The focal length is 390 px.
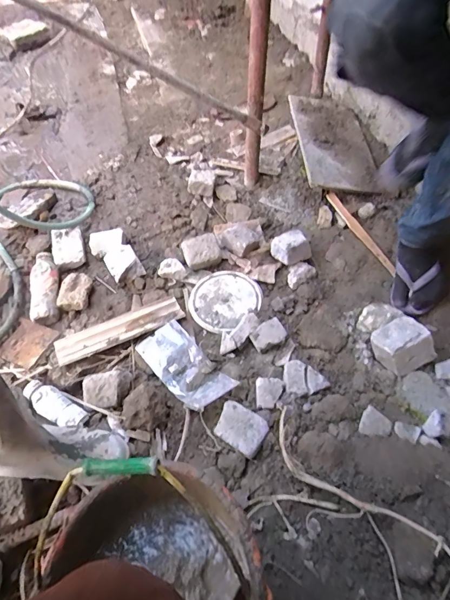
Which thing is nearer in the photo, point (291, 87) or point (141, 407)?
point (141, 407)

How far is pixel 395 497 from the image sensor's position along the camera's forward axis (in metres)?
0.64

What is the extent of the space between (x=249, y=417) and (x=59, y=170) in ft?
3.46

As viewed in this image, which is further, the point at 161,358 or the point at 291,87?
the point at 291,87

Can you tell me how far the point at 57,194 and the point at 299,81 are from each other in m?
1.03

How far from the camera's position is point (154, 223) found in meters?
1.11

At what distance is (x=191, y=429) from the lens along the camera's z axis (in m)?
0.77

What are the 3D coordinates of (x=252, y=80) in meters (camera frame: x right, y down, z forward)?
(0.068, -0.542, 0.952)

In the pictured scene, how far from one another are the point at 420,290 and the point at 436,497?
431mm

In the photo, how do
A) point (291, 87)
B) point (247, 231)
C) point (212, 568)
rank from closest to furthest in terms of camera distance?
1. point (212, 568)
2. point (247, 231)
3. point (291, 87)

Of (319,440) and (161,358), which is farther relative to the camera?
(161,358)

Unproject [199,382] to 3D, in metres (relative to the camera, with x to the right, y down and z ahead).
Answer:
(-0.053, 0.173, 0.807)

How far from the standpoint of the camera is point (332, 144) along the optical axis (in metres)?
1.17

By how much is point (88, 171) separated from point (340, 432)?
1094 mm

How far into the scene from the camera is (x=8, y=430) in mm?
588

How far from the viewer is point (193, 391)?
2.571 feet

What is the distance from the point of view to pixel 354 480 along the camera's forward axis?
669 millimetres

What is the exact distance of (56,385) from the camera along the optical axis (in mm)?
818

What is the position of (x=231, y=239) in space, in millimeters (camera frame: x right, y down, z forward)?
(16, -157, 1003)

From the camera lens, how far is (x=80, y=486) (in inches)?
27.50

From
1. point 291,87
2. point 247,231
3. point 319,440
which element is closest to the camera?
point 319,440

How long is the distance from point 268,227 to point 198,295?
0.31 meters

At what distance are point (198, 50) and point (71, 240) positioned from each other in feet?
4.54
